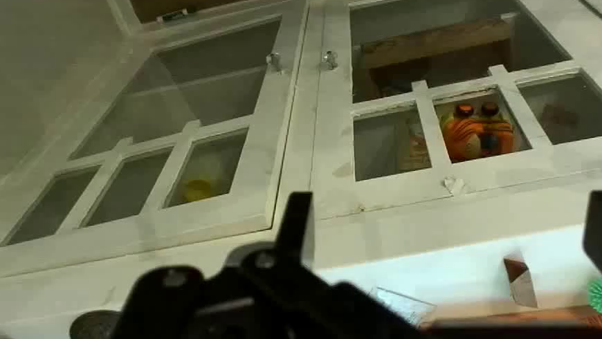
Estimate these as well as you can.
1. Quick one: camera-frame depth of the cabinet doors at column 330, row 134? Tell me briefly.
That's 776 mm.
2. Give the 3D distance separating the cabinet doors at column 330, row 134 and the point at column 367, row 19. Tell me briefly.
It comes to 602 mm.
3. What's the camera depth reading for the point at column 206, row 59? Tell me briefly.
1322 mm from the camera.
